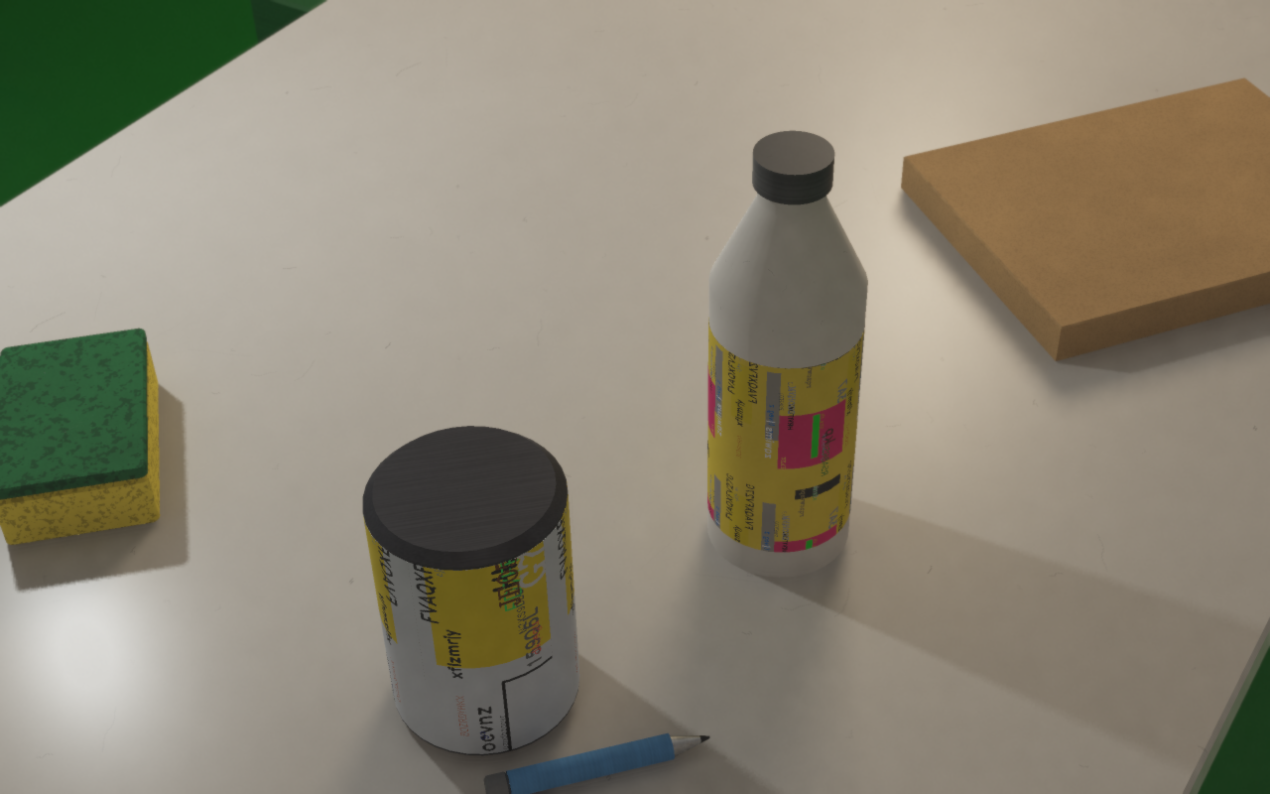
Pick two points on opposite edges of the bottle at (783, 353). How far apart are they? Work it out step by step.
True size ≈ 6.0 cm
Endpoints: (709, 353), (863, 354)
Size in the image = √((863 - 709)² + (354 - 353)²) = 154 px
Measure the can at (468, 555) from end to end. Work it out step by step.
True size ≈ 12.5 cm
Endpoints: (460, 427), (482, 754)
Size in the image = √((482 - 460)² + (754 - 427)²) = 328 px
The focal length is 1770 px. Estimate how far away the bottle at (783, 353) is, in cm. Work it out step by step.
Distance = focal length × true size / size in the image = 1770 × 6.0 / 154 = 69.0 cm
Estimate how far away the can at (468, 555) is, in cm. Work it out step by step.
Distance = focal length × true size / size in the image = 1770 × 12.5 / 328 = 67.5 cm
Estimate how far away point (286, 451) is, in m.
0.818
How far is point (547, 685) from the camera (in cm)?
66.7
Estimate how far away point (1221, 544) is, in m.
0.759
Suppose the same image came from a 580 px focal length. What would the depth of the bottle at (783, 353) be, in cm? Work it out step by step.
Distance = focal length × true size / size in the image = 580 × 6.0 / 154 = 22.6 cm
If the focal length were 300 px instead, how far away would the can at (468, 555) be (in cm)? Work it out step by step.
Distance = focal length × true size / size in the image = 300 × 12.5 / 328 = 11.4 cm
